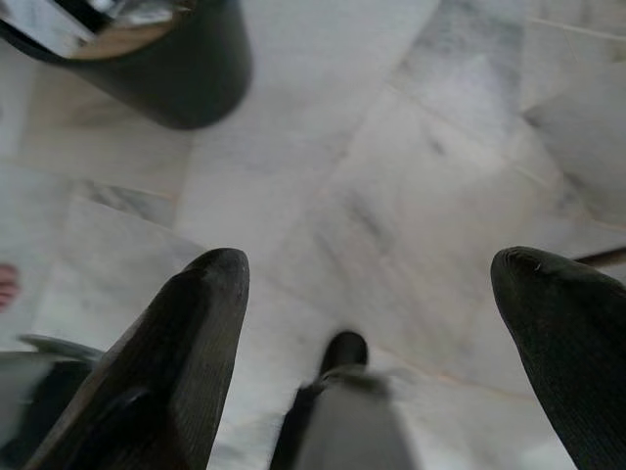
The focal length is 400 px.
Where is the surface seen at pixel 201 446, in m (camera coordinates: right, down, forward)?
(-0.019, 0.038, 0.070)

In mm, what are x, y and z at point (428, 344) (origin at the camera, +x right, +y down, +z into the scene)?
(203, 185, 640)

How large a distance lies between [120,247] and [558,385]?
2.367ft

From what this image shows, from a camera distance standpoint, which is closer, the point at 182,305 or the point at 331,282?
the point at 182,305

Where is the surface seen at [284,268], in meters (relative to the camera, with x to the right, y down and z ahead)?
(-0.036, 0.064, 0.663)

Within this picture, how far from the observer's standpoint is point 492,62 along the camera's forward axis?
66.3 cm

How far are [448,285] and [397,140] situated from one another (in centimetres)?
25.7

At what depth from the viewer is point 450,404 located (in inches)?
24.83

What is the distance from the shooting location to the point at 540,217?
641mm

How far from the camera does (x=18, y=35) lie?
17.10 inches

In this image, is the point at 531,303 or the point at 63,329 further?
the point at 63,329

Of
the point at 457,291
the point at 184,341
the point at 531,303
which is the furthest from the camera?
the point at 457,291

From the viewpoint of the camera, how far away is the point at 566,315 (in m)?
0.070

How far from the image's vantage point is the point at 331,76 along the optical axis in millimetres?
681

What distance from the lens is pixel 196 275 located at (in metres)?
0.076

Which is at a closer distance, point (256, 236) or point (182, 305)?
point (182, 305)

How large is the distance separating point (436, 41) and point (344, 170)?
0.911 ft

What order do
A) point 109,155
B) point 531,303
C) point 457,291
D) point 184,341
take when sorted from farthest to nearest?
point 109,155 > point 457,291 > point 531,303 > point 184,341

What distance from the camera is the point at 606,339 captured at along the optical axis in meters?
0.060

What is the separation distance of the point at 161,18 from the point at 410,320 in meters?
0.577

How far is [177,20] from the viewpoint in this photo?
518 mm

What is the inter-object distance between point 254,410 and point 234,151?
440 mm

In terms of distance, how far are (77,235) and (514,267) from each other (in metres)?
0.764
